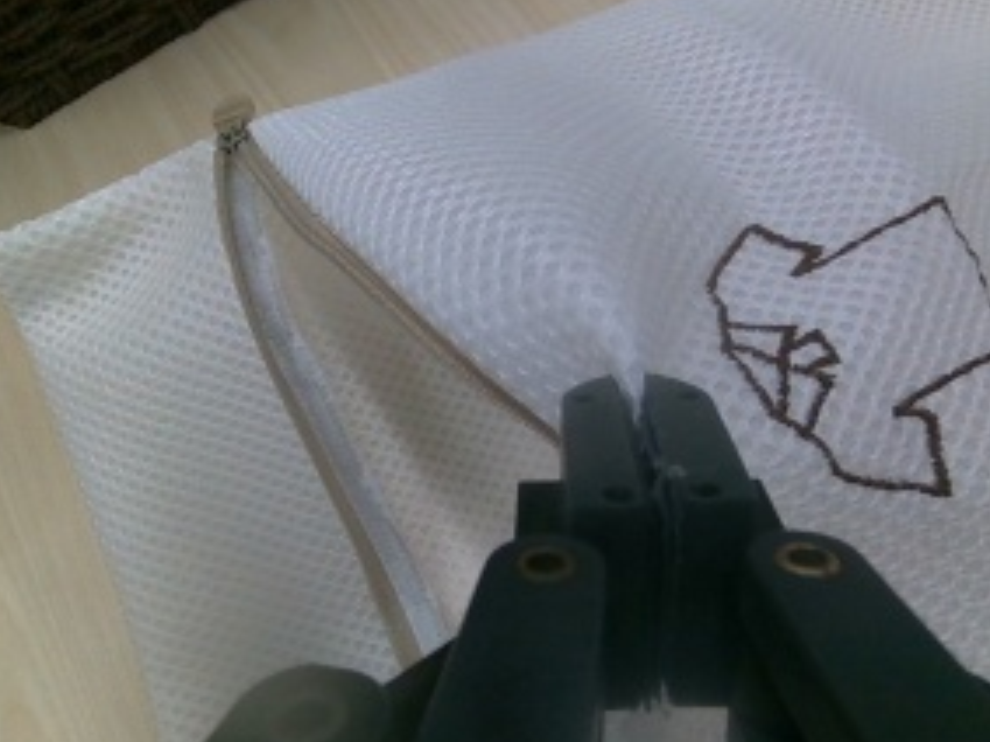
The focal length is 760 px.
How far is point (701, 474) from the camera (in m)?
0.09
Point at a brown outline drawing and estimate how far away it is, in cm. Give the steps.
Pixel: (851, 351)
Edge pixels: (820, 245), (945, 495)
Size in pixels = sqrt((945 - 820)**2 + (495 - 245)**2) = 280 px
Actual size ~ 6.4 cm
Depth = focal length * actual size / size in pixels = 760 * 6.4 / 280 = 17.4 cm
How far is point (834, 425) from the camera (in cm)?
16.8
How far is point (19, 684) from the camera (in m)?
0.21
